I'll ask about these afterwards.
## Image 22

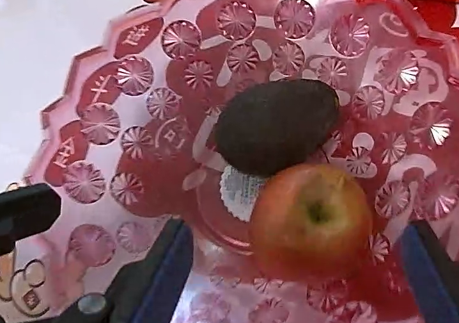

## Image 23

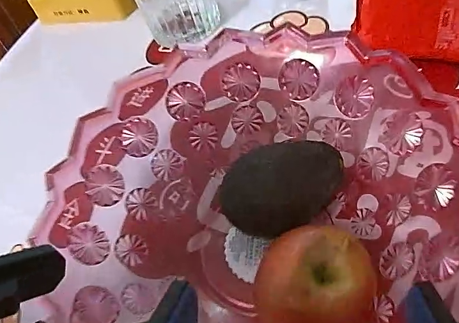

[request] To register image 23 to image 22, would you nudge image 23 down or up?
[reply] Up.
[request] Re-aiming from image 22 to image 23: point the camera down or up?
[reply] Up.
